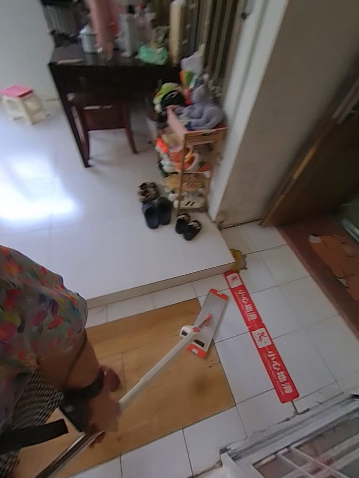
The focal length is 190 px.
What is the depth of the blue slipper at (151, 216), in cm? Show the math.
Edges: (147, 201), (155, 229)
True size parallel to the image plane: about 22.9 cm
Size in the image = sqrt((155 - 147)^2 + (229 - 201)^2) = 29 px
Depth = focal length * true size / size in the image = 190 * 22.9 / 29 = 150.0 cm
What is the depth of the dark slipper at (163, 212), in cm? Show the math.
Edges: (163, 196), (166, 225)
True size parallel to the image plane: about 23.3 cm
Size in the image = sqrt((166 - 163)^2 + (225 - 196)^2) = 29 px
Depth = focal length * true size / size in the image = 190 * 23.3 / 29 = 152.7 cm
